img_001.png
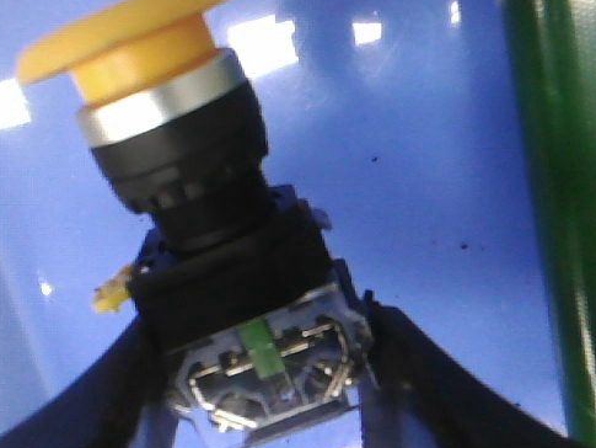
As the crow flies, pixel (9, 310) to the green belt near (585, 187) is twenty-two centimetres.
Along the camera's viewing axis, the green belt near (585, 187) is thirteen centimetres out.
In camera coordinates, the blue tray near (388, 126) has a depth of nineteen centimetres.
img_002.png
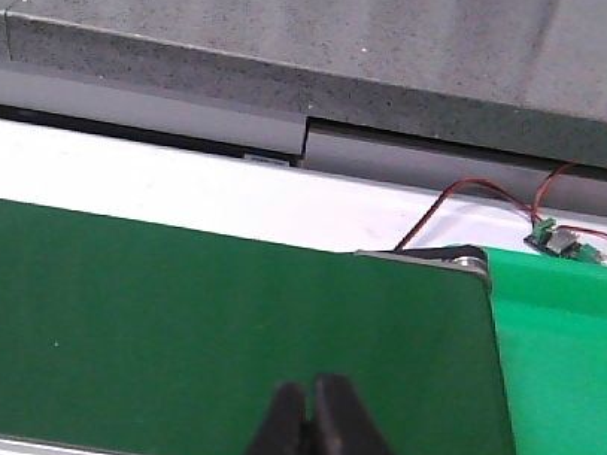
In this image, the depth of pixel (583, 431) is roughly forty-two centimetres.
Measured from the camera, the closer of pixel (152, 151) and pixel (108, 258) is pixel (108, 258).
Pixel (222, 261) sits thirty-nine centimetres from the camera.
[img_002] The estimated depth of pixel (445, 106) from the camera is fifty-four centimetres.
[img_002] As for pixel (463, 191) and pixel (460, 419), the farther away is pixel (463, 191).
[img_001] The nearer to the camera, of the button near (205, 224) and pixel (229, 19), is the button near (205, 224).
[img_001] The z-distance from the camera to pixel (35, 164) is twenty-two centimetres.
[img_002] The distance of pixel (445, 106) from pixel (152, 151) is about twenty-three centimetres.
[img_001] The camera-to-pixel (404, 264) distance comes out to twenty-one centimetres.
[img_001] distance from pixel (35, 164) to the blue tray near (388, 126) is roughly thirteen centimetres
